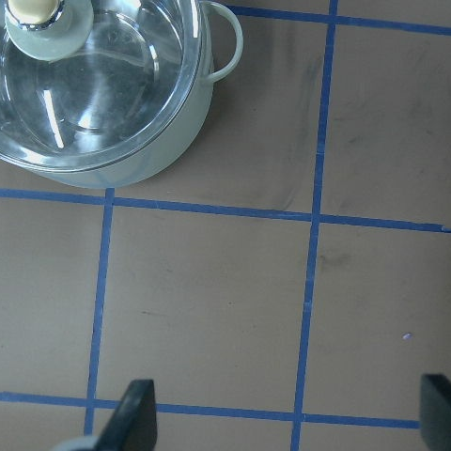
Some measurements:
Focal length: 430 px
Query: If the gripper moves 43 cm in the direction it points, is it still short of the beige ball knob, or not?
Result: No.
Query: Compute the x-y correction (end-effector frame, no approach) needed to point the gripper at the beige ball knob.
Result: 17.5 cm to the left, 19.5 cm up.
